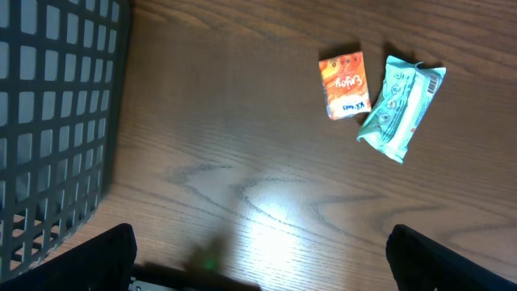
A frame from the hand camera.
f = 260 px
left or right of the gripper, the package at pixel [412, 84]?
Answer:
right
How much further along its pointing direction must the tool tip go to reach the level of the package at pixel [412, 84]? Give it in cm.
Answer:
25.1
